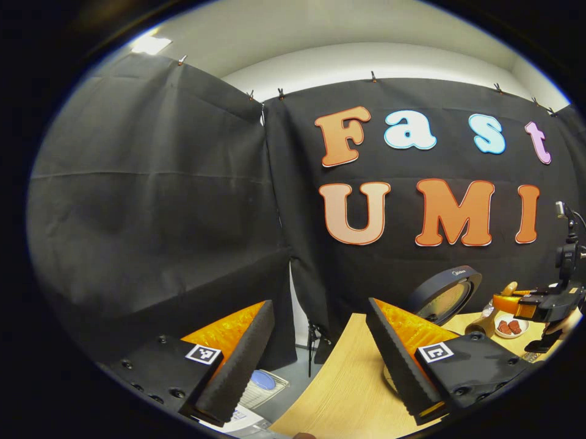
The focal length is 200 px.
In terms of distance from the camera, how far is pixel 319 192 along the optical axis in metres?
0.856

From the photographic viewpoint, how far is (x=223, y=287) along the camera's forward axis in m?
0.566

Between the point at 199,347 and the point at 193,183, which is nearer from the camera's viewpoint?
the point at 199,347

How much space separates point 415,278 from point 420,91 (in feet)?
3.203

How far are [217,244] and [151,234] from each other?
0.755 feet

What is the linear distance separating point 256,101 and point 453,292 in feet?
4.122

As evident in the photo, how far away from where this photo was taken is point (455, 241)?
1.844ft

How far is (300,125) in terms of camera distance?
860 mm

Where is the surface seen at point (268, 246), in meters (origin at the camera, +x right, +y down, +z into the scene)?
(-0.106, 0.133, 0.832)

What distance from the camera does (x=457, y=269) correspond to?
0.268 meters

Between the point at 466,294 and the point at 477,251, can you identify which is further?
the point at 477,251

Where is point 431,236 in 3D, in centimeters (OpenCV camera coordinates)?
(53.2, 7.8, 61.5)

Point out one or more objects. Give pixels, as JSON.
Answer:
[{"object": "plate", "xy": [510, 327]}, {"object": "floor", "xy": [295, 378]}, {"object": "table", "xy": [345, 378]}]

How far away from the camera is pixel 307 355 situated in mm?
1087

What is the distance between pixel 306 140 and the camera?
33.50 inches

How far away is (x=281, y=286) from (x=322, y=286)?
0.232 m

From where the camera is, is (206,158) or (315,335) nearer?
(206,158)

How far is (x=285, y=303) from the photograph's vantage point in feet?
3.004
